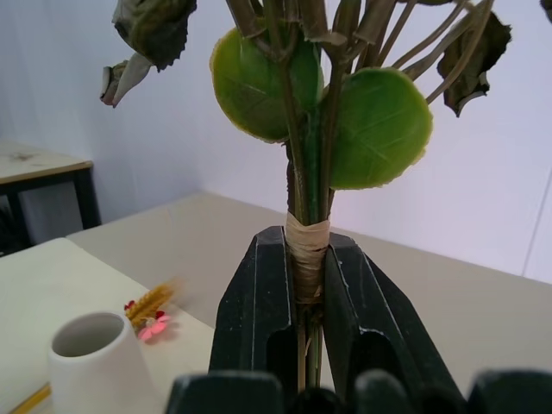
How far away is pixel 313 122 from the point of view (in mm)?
71

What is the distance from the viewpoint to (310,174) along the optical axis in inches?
2.88

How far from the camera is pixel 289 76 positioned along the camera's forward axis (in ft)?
0.224

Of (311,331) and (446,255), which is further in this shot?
(446,255)

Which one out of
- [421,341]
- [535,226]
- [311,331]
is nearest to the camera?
[421,341]

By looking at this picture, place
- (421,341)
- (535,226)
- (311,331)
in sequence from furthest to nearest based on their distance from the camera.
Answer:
(535,226), (311,331), (421,341)

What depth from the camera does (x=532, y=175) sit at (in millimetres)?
512

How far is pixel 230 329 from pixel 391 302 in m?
0.031

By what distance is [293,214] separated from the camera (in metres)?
0.078

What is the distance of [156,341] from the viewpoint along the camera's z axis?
0.435 metres

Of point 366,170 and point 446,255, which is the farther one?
point 446,255

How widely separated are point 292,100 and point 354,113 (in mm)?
13

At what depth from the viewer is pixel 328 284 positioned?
0.077m

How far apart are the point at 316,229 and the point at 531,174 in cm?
58.4

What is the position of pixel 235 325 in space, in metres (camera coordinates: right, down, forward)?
(-0.006, 0.021, 0.060)

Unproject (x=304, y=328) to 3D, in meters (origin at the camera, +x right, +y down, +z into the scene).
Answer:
(0.008, 0.030, 0.084)

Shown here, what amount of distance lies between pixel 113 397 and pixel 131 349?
3.3cm

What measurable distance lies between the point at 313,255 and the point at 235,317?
0.026 metres

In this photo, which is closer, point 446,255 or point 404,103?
point 404,103

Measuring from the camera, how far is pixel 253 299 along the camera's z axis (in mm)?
64

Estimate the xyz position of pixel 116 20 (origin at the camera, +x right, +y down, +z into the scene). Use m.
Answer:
(-0.036, -0.043, 0.077)

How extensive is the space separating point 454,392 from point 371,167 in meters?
0.043

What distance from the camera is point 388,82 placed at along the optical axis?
0.068 m
